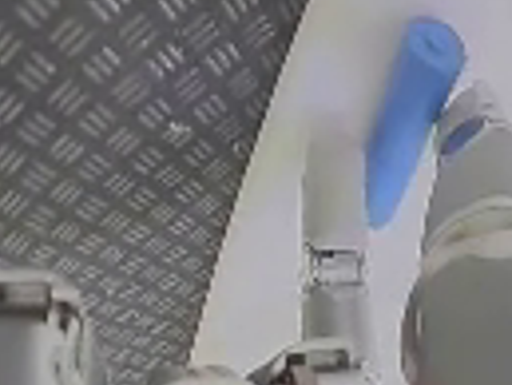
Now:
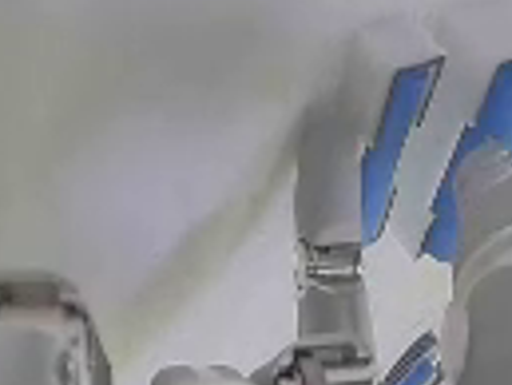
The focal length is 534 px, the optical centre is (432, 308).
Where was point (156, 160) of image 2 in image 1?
[501, 69]
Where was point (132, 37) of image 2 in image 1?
out of view
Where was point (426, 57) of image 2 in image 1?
out of view
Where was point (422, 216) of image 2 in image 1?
out of view
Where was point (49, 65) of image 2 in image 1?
out of view
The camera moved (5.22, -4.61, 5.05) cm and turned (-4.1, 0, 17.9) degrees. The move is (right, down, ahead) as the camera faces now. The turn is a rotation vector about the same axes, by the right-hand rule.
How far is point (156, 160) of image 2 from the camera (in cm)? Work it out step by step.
Same point in image 1: (501, 69)
Lens distortion: too large to triangulate
Estimated depth ≈ 9.2 cm
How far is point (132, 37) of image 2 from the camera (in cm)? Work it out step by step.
Same point in image 1: out of view, so can't triangulate
Estimated depth ≈ 7.2 cm
